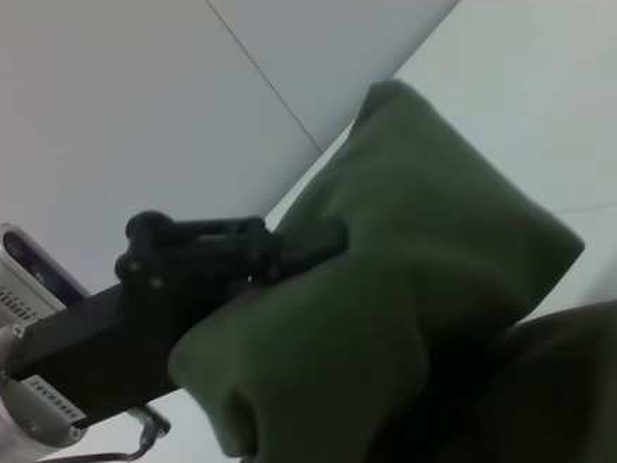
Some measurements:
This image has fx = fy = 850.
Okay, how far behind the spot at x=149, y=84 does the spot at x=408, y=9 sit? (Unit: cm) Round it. 21cm
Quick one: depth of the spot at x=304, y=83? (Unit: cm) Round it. 107cm
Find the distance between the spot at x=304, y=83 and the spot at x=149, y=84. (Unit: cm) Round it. 21cm
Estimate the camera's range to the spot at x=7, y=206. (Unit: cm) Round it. 87cm
